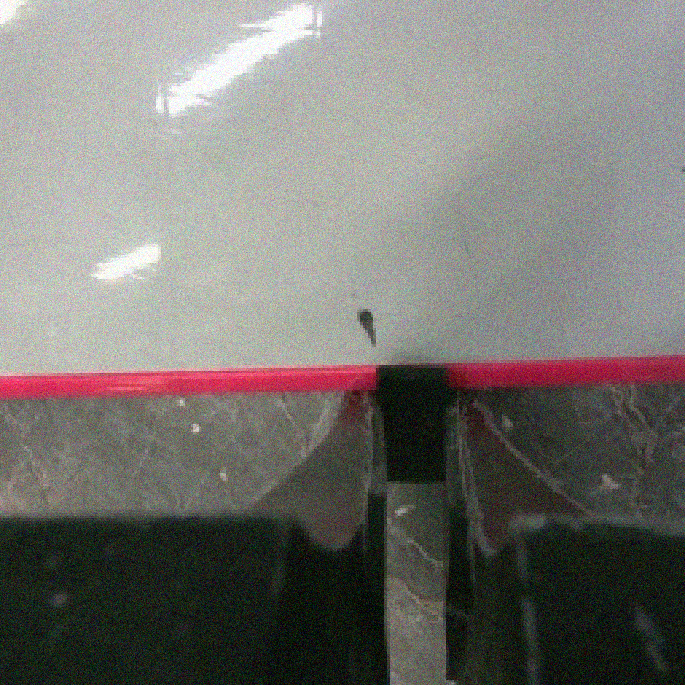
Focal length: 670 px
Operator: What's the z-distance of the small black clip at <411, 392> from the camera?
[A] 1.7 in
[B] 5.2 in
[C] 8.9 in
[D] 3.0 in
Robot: B
